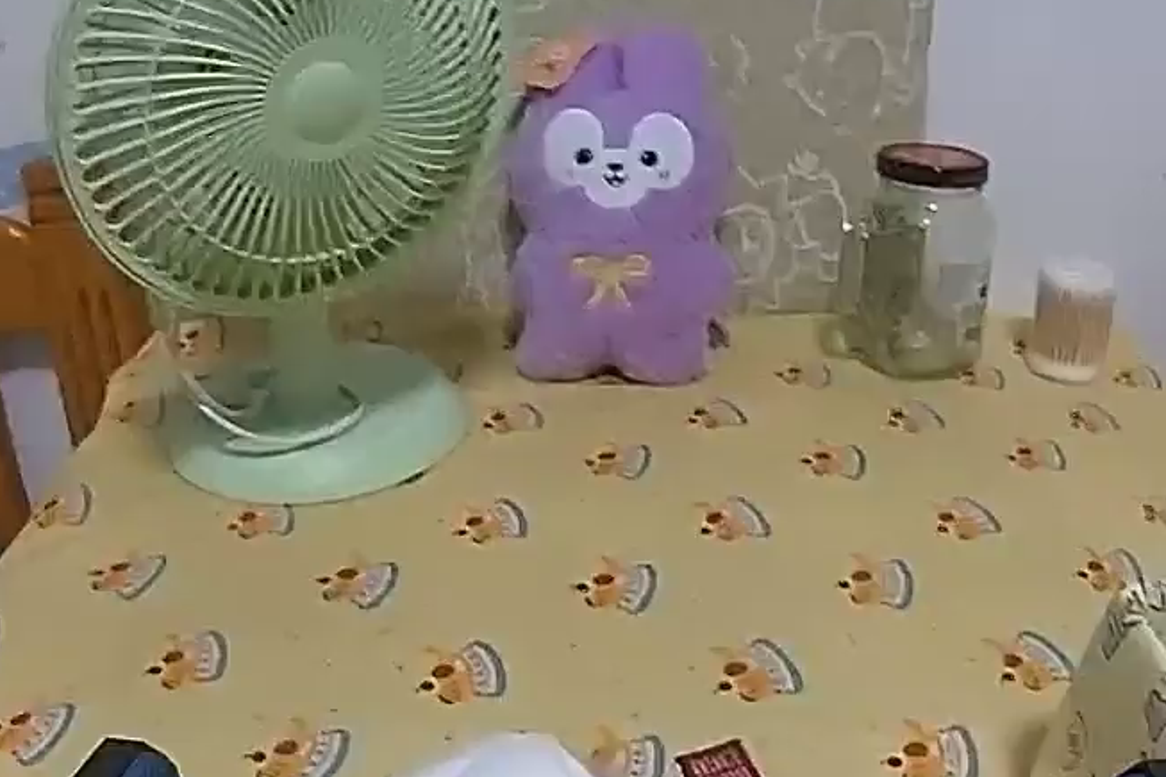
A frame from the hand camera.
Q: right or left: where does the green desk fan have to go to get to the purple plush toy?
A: right
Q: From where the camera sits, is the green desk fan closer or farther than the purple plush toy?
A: closer
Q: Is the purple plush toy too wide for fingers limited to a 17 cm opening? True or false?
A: false
